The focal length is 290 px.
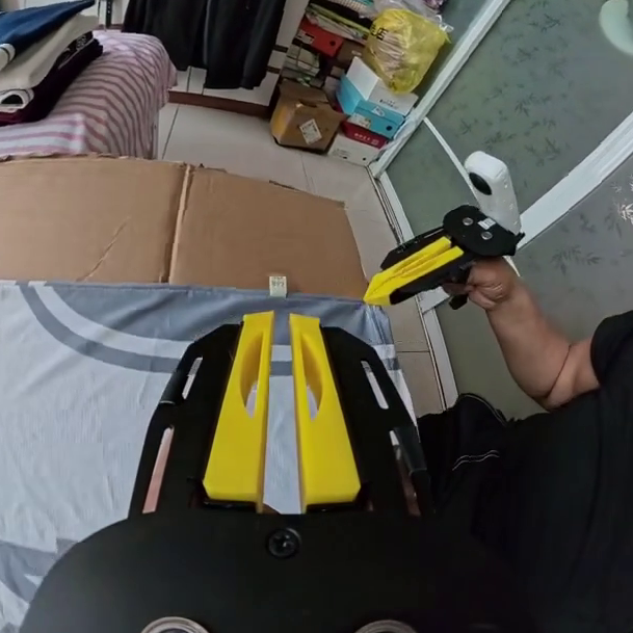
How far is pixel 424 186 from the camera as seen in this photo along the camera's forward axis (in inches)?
66.67

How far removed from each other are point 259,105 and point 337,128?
1.887 feet

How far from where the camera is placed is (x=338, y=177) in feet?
6.235

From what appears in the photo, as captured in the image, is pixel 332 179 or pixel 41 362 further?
pixel 332 179

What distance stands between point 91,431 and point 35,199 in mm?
347

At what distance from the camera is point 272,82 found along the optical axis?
1.579 m

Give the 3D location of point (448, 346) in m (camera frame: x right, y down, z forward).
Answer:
(0.708, 0.158, 1.493)

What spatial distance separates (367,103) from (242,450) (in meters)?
2.042

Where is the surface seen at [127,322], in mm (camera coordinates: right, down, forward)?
(-206, 7, 276)

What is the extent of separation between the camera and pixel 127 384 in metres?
0.254

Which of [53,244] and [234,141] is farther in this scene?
[234,141]

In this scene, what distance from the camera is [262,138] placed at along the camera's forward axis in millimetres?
1735

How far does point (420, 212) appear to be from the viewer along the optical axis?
1748 millimetres

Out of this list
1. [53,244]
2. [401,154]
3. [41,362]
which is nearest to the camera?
[41,362]

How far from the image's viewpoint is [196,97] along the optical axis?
155.5cm

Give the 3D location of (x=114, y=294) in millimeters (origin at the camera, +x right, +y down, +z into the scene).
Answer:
(-228, -25, 281)

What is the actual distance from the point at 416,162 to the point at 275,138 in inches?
37.39

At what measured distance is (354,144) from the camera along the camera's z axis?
6.197 feet

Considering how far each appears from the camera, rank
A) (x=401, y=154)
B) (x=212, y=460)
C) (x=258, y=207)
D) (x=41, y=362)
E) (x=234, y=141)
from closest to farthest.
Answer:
1. (x=212, y=460)
2. (x=41, y=362)
3. (x=258, y=207)
4. (x=234, y=141)
5. (x=401, y=154)

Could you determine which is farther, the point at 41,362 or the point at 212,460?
the point at 41,362

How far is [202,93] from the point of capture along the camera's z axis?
1535 millimetres

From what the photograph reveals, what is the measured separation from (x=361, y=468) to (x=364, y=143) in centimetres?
224.0

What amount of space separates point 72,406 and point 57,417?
0.020m
